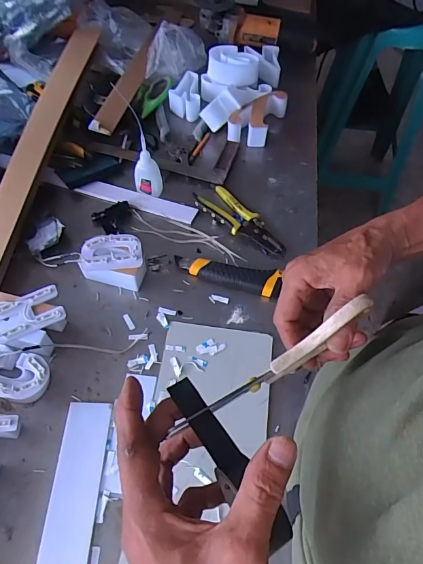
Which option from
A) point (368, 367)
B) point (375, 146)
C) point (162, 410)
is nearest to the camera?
point (162, 410)

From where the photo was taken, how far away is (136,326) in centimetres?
53.8

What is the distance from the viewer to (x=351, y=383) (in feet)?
1.04

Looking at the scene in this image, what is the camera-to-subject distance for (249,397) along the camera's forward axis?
490 millimetres

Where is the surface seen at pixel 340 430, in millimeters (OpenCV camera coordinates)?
(94, 109, 291)

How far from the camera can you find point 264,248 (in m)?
0.61

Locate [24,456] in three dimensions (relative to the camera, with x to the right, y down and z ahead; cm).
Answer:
(-21.4, 20.0, 45.5)

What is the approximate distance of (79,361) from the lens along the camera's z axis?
51.4 cm

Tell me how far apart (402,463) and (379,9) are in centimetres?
116.3

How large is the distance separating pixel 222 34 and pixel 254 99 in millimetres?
219

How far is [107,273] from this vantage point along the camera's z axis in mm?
544

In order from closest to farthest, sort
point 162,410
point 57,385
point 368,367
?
point 162,410
point 368,367
point 57,385

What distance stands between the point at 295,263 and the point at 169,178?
0.40 m

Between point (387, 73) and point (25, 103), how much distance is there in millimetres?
1303

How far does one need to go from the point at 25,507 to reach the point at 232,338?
301 millimetres

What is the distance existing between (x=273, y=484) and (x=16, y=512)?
34.6 cm

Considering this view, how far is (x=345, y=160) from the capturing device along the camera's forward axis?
1.70 meters

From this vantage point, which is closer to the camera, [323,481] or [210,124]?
[323,481]

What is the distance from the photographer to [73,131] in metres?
0.72

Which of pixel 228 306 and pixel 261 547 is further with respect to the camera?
pixel 228 306

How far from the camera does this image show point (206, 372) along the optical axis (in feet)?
1.66

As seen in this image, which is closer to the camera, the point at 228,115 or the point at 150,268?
the point at 150,268

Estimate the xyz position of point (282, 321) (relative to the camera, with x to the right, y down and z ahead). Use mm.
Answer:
(60, 33, 334)
